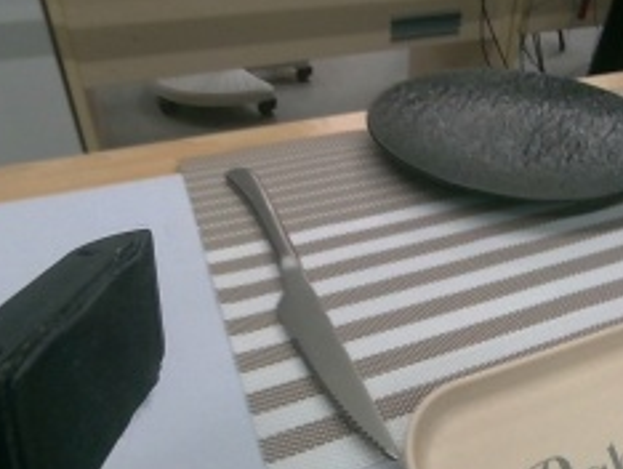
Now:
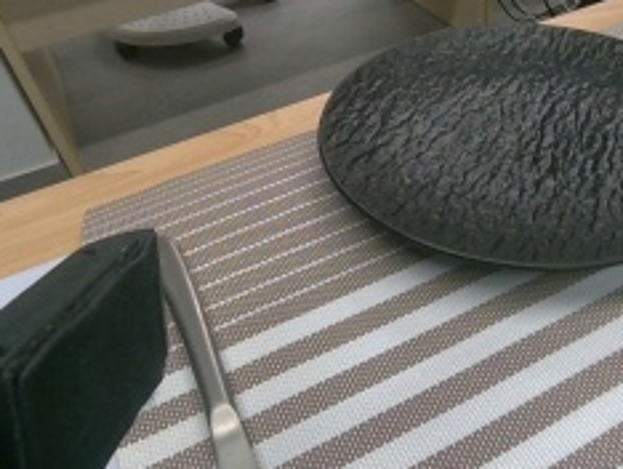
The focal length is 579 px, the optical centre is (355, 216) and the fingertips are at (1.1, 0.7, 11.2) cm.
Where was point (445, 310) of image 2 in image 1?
[455, 226]
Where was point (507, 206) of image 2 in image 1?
[506, 167]
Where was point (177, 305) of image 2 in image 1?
[256, 208]
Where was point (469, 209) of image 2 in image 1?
[479, 164]
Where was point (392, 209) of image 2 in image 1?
[423, 160]
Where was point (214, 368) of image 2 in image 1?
[284, 241]
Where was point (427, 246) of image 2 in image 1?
[447, 184]
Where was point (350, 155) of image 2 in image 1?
[391, 130]
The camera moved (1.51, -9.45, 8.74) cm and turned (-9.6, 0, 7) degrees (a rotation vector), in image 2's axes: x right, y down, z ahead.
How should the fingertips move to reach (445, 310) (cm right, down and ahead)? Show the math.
Match in image 1: (455, 226)
Lens distortion: small
With the camera's turn undone = (455, 226) rotated by (9.6, 0, -7) degrees = (451, 116)
Disparity in y = 116 - 310 = -194 px
Pixels from centre = 116 - 216 = -100 px
Depth = (focal length * move down - pixels from centre * move ahead) / disparity = (579 * (-9.45) - (-100) * 8.74) / (-194) = (-5471.55 - (-874)) / (-194) = -4597.55 / (-194) = 23.7 cm
Right of the camera = (x - centre x) * depth / focal length = (445 - 355) * 23.7 / 579 = 3.7 cm
Down from the camera = (y - centre y) * depth / focal length = (310 - 216) * 23.7 / 579 = 3.8 cm
From the fingertips = (right, down, depth) - fingertips = (3.7, 3.8, 23.7) - (1.1, 0.7, 11.2) = (2.6, 3.1, 12.5) cm
Between the fingers? no
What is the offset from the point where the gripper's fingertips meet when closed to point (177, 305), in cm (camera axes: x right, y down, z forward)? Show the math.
Match in image 1: (256, 208)
Lens distortion: small
With the camera's turn undone = (256, 208) rotated by (9.6, 0, -7) degrees = (248, 123)
Disparity in y = 123 - 305 = -182 px
Pixels from centre = 123 - 216 = -93 px
Depth = (focal length * move down - pixels from centre * move ahead) / disparity = (579 * (-9.45) - (-93) * 8.74) / (-182) = (-5471.55 - (-812.82)) / (-182) = -4658.73 / (-182) = 25.6 cm
Right of the camera = (x - centre x) * depth / focal length = (177 - 355) * 25.6 / 579 = -7.9 cm
Down from the camera = (y - centre y) * depth / focal length = (305 - 216) * 25.6 / 579 = 3.9 cm
From the fingertips = (right, down, depth) - fingertips = (-7.9, 3.9, 25.6) - (1.1, 0.7, 11.2) = (-9.0, 3.2, 14.4) cm
Between the fingers? no
